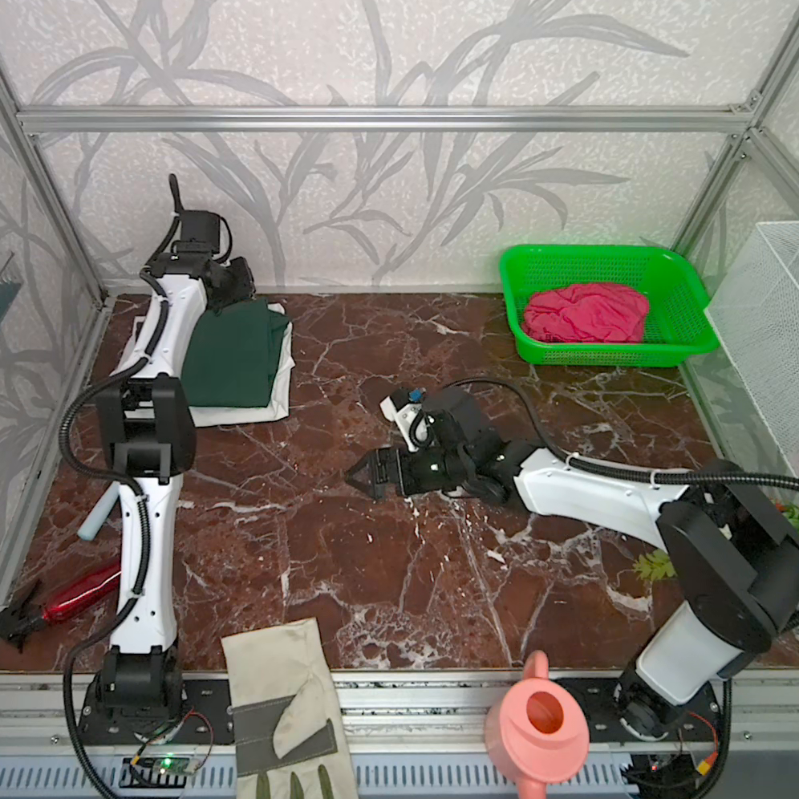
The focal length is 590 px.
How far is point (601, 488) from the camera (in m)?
0.566
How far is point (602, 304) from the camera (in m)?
1.132
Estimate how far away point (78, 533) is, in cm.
89.3
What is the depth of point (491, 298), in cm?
124.3
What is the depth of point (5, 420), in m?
0.973
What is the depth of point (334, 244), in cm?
120.4
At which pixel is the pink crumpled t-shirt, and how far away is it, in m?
(600, 313), 1.131 m
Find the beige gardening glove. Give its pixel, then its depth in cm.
(280, 679), 76.9 cm
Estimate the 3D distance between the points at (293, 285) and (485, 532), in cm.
64.6
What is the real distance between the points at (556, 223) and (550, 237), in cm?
3.5
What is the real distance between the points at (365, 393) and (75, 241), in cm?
63.7
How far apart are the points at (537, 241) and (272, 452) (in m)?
0.676
